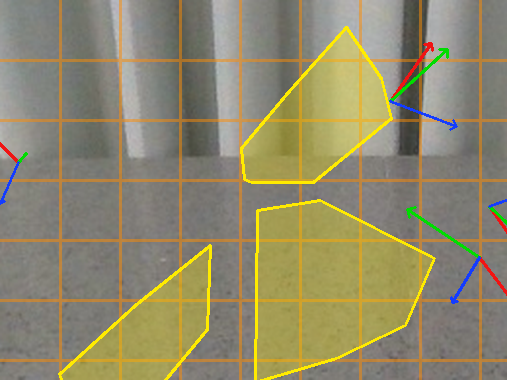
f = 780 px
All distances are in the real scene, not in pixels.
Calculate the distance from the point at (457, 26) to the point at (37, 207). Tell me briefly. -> Roughly 36.6 centimeters.
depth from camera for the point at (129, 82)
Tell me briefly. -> Estimated at 69.9 centimeters.
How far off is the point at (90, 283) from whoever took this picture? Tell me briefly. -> It's 48.9 centimeters away.
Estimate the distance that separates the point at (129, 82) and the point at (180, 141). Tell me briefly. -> 7.3 centimeters
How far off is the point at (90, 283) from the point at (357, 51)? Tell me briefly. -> Roughly 32.0 centimeters.
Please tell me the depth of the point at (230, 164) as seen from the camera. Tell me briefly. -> That's 67.9 centimeters.
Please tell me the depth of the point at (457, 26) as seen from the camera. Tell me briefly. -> I'd estimate 65.4 centimeters.
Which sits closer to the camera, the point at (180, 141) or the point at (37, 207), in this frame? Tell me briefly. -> The point at (37, 207) is the nearer one.
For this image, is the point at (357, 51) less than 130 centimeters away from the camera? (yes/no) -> yes
